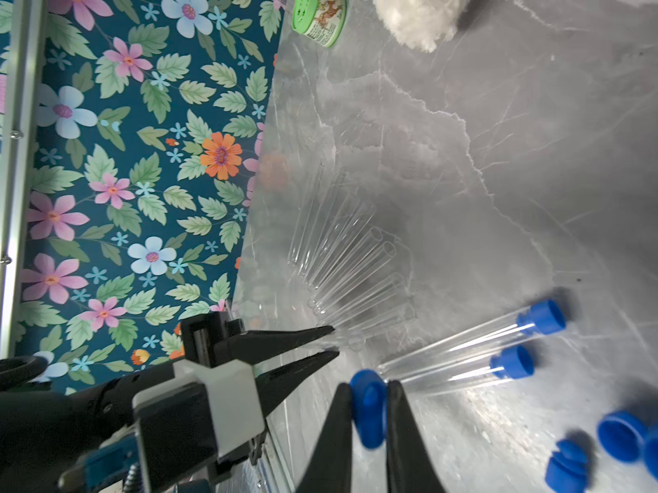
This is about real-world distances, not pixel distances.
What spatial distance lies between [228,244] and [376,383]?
0.72m

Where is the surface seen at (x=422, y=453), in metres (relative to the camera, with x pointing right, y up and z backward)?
(0.022, -0.046, -0.064)

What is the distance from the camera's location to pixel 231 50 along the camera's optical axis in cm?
64.9

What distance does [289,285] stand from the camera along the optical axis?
1.454 feet

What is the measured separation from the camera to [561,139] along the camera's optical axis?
0.460ft

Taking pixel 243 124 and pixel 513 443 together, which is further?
pixel 243 124

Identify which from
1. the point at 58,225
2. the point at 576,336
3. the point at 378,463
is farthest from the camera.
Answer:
the point at 58,225

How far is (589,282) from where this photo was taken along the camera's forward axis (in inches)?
4.90

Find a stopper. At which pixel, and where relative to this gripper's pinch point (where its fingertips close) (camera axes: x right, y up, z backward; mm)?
(368,409), offset (0, 2, 11)

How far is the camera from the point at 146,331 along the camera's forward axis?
0.75 metres

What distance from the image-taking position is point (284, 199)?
19.56 inches

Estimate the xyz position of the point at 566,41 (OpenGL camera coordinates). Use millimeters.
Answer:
(138, 112, -142)

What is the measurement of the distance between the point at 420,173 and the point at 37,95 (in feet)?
2.36

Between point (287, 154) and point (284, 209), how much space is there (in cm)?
9.8

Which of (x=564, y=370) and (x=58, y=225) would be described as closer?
(x=564, y=370)

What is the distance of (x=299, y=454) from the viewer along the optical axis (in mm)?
360

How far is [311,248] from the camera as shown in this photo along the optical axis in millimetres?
390

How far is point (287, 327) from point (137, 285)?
0.47 meters
